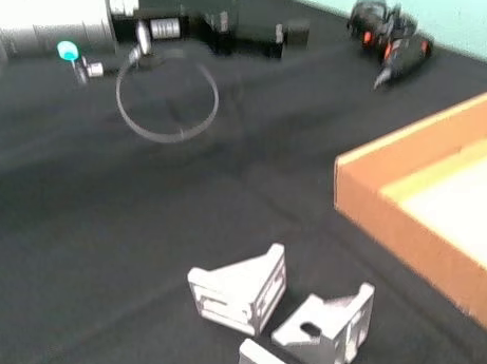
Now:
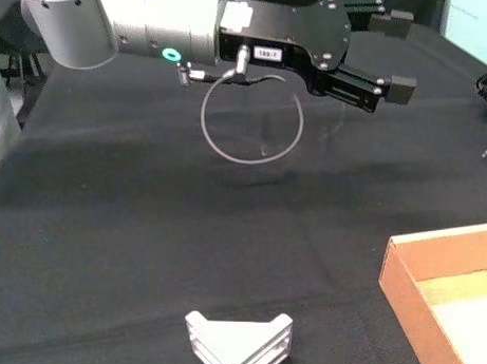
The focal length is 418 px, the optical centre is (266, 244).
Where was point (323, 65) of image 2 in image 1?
[223, 25]
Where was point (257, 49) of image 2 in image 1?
[153, 23]
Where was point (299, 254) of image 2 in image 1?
[257, 206]
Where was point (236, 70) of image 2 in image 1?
[141, 50]
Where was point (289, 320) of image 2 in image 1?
[282, 249]
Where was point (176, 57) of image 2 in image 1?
[74, 54]
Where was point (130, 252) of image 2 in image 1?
[95, 254]
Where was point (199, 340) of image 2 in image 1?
[205, 296]
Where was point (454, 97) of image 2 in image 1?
[331, 46]
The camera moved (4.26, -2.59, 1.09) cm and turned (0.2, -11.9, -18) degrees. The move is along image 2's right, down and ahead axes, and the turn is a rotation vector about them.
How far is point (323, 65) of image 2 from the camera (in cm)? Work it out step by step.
Same point in image 1: (223, 25)
Lens distortion: small
Without the rotation = (223, 25) rotated by (-0.2, 11.9, 18) degrees = (380, 34)
Disparity in x = 380 - 323 = 57 px
Pixels from centre = 380 - 266 = 114 px
Depth = (focal length * move right - pixels from centre * move ahead) / disparity = (418 * 4.26 - 114 * 1.09) / 57 = (1780.68 - 124.26) / 57 = 1656.42 / 57 = 29.1 cm
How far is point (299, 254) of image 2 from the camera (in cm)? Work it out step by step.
Same point in image 1: (257, 206)
Lens distortion: small
Without the rotation = (257, 206) rotated by (-0.2, 11.9, 18) degrees = (356, 220)
Disparity in x = 356 - 299 = 57 px
Pixels from centre = 356 - 266 = 90 px
Depth = (focal length * move right - pixels from centre * move ahead) / disparity = (418 * 4.26 - 90 * 1.09) / 57 = (1780.68 - 98.1) / 57 = 1682.58 / 57 = 29.5 cm
